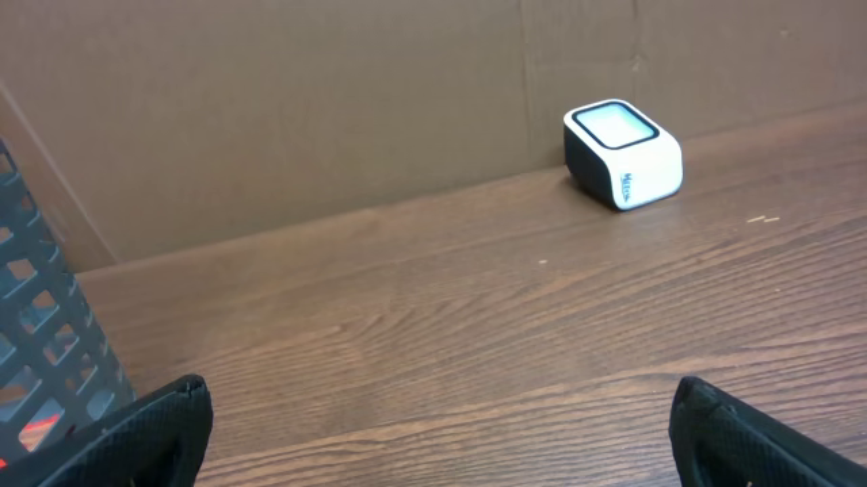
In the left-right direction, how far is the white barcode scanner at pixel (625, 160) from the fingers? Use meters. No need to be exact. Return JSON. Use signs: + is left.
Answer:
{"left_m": -0.20}
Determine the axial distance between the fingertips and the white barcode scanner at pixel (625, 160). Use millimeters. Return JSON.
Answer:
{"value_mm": 377}
